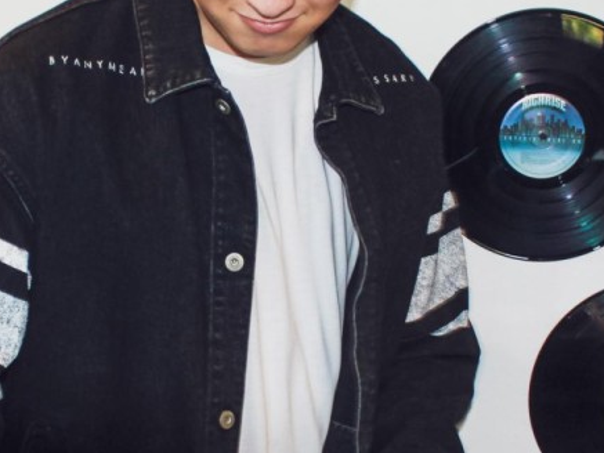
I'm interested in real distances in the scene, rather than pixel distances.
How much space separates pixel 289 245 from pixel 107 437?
12.7 inches

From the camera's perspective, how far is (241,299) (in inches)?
61.1

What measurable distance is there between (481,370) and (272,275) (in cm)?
75

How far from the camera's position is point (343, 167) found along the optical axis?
5.35ft

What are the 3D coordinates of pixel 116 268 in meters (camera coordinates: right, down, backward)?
(-0.21, 0.05, -1.52)

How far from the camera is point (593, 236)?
2.20 meters

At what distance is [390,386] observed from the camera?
173 centimetres

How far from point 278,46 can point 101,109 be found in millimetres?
215

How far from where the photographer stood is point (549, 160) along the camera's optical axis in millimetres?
2201

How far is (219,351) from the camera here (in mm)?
1541

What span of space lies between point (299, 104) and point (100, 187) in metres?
0.31

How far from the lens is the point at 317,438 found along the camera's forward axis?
1.68 m

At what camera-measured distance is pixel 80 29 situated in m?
1.54

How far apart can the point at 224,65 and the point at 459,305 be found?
462mm

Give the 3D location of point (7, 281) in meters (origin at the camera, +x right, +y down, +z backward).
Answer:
(-0.31, 0.06, -1.38)

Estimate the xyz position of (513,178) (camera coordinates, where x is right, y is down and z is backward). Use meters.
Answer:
(0.34, -0.08, -2.20)

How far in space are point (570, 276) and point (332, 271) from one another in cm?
69

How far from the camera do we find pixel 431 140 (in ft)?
5.85
